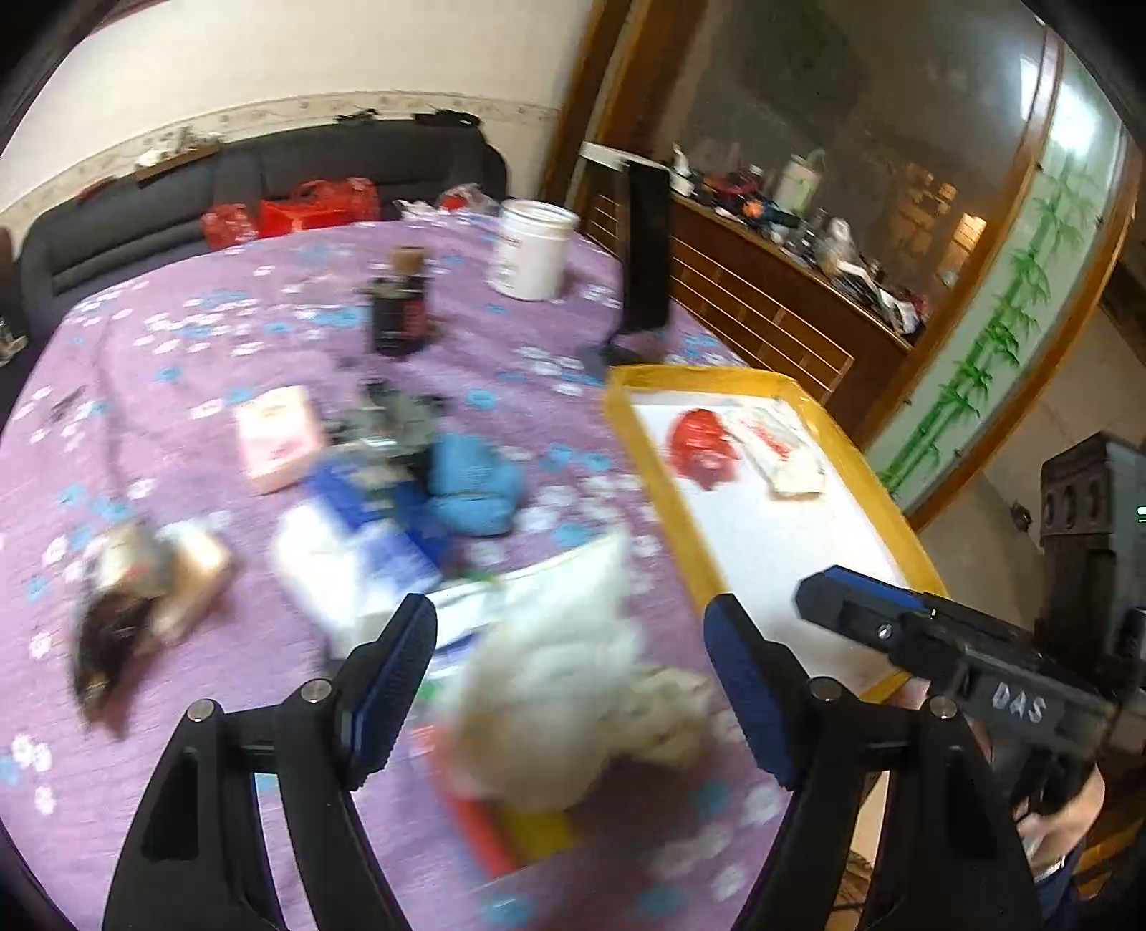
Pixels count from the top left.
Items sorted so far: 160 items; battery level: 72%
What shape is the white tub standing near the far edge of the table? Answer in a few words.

Roughly cylindrical

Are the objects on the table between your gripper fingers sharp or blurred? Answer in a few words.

Blurred

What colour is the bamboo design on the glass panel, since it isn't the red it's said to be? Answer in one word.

Green

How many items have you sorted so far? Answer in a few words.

160 items

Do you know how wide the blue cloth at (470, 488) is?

approximately 58 millimetres

